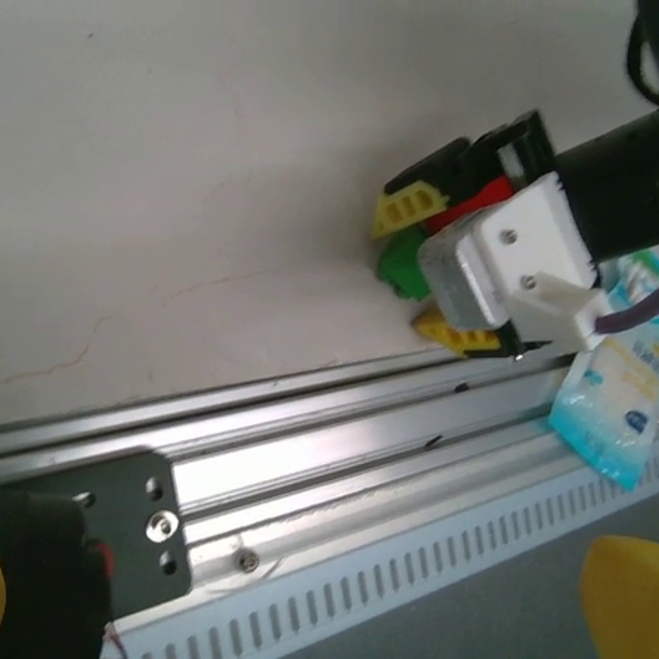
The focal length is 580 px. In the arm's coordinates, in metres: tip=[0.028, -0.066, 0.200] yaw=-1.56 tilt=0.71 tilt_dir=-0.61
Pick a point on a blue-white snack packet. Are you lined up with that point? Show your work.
Blue-white snack packet: pixel (615, 387)
Spot straight below the gripper: (99, 473)
Error right in the picture ~ 0.352 m
Error up in the picture ~ 0.044 m
Picture right, in the arm's axes = (cos(yaw), sin(yaw)) = (cos(-1.56), sin(-1.56)) = (0.011, -1.000)
Picture up, in the arm's axes = (-sin(yaw), cos(yaw)) = (1.000, 0.011)
Move = error right * picture right + error up * picture up = 0.352 * (0.011, -1.000) + 0.044 * (1.000, 0.011) = (0.048, -0.352) m
Goal = tip + move = (0.028, -0.066) + (0.048, -0.352) = (0.076, -0.418) m
Length of the move = sqrt(0.048**2 + (-0.352)**2) = 0.355 m
Lined up (within 0.02 m)? 0.355 >= 0.02, so no
